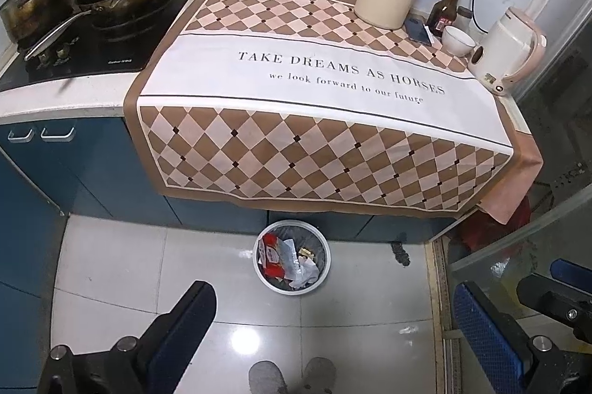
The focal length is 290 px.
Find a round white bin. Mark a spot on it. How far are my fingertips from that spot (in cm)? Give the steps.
Where the fingertips would meet: at (333, 273), depth ~ 13.1 cm
Round white bin: at (273, 228), depth ~ 90.3 cm
Forward = object depth - fingertip depth = 90.3 - 13.1 = 77.2 cm
Right of the fingertips ~ -19.5 cm
Down from the fingertips ~ 6.0 cm
Total distance = sqrt(forward**2 + right**2 + down**2) = sqrt(77.2**2 + (-19.5)**2 + 6.0**2) = 79.9 cm
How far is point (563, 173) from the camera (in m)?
0.77
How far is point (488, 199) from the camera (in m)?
0.73
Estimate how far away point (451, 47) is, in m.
0.71
